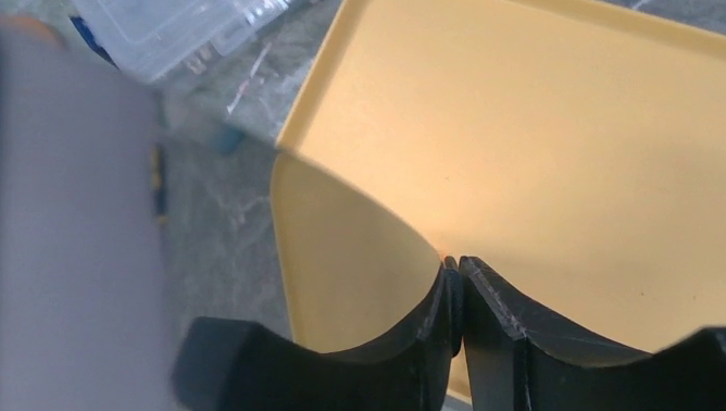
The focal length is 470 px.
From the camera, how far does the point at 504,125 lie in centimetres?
25.3

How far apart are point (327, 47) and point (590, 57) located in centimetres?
14.9

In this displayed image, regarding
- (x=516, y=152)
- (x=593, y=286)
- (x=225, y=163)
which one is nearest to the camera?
(x=593, y=286)

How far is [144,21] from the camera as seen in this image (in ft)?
0.856

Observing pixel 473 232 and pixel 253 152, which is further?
pixel 253 152

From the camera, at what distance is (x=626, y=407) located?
0.145ft

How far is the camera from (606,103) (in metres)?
0.246

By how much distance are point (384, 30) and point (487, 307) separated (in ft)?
0.731

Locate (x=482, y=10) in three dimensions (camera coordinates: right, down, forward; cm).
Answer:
(7.0, -11.4, 27.1)

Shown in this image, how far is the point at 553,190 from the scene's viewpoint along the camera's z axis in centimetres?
24.0

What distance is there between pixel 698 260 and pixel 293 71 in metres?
0.242

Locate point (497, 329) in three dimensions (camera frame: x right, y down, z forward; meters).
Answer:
(0.025, 0.023, 0.086)

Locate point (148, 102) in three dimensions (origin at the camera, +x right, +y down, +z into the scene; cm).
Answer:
(-12.8, -6.2, 29.2)

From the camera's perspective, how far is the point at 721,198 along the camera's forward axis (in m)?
0.224

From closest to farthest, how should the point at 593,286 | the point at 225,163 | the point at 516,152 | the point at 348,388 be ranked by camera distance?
the point at 348,388
the point at 593,286
the point at 516,152
the point at 225,163

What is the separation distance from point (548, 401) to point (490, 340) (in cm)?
2.8

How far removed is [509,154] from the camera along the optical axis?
9.81 inches

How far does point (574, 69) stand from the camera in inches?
9.97

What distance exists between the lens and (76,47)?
31.2 cm

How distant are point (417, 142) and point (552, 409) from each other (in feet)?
0.680

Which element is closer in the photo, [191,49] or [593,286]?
[593,286]

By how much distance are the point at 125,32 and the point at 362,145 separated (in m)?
0.140
